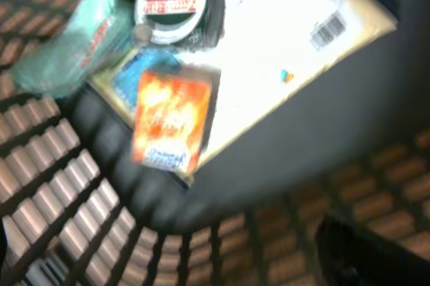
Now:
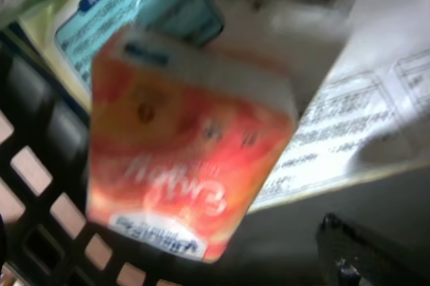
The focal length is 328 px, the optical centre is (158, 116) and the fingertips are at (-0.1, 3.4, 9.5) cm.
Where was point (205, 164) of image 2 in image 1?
[182, 109]
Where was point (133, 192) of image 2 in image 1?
[155, 130]
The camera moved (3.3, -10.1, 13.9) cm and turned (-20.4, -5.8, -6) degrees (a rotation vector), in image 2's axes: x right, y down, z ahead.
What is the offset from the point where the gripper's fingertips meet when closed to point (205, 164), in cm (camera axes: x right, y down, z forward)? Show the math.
Match in image 1: (182, 109)
Lens distortion: small
With the camera's turn undone = (182, 109) rotated by (20.4, 5.8, 6) degrees = (226, -10)
Shift in y = -10 - 164 = -174 px
Pixels from centre = -10 - 116 = -126 px
Depth = (focal length · move down - pixels from centre · move ahead) / shift = (328 · (-10.1) - (-126) · 13.9) / (-174) = (-3312.8 - (-1751.4)) / (-174) = -1561.4 / (-174) = 9.0 cm
Right of the camera = (x - centre x) · depth / focal length = (205 - 158) · 9.0 / 328 = 1.3 cm
Down from the camera = (y - centre y) · depth / focal length = (164 - 116) · 9.0 / 328 = 1.3 cm
From the fingertips = (right, down, depth) - fingertips = (1.3, 1.3, 9.0) - (-0.1, 3.4, 9.5) = (1.4, -2.1, -0.5) cm
Is that point where the fingertips would close? no
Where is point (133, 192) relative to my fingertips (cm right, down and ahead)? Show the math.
Match in image 1: (155, 130)
Lens distortion: small
With the camera's turn undone = (155, 130) rotated by (20.4, 5.8, 6) degrees = (194, 11)
Shift in y = 11 - 192 = -181 px
Pixels from centre = 11 - 116 = -105 px
Depth = (focal length · move down - pixels from centre · move ahead) / shift = (328 · (-10.1) - (-105) · 13.9) / (-181) = (-3312.8 - (-1459.5)) / (-181) = -1853.3 / (-181) = 10.2 cm
Right of the camera = (x - centre x) · depth / focal length = (133 - 158) · 10.2 / 328 = -0.8 cm
Down from the camera = (y - centre y) · depth / focal length = (192 - 116) · 10.2 / 328 = 2.4 cm
From the fingertips = (right, down, depth) - fingertips = (-0.8, 2.4, 10.2) - (-0.1, 3.4, 9.5) = (-0.7, -1.0, 0.7) cm
Is that point where the fingertips would close? maybe
